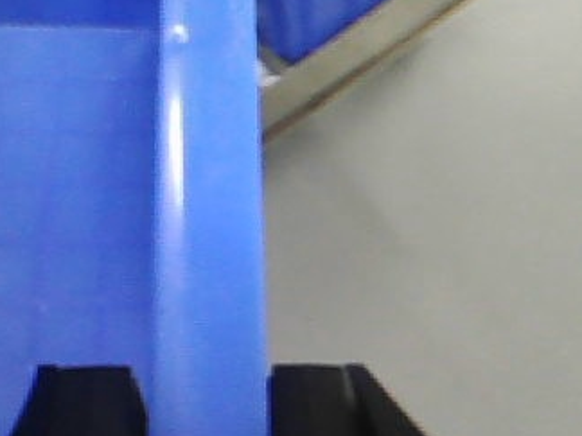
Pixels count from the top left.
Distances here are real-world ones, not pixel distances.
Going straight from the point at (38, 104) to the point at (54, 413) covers 22.3 cm.
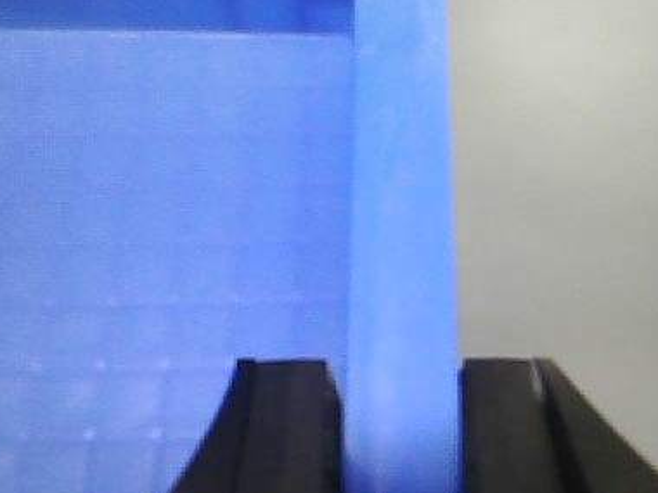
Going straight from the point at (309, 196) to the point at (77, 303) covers 8.5 cm.
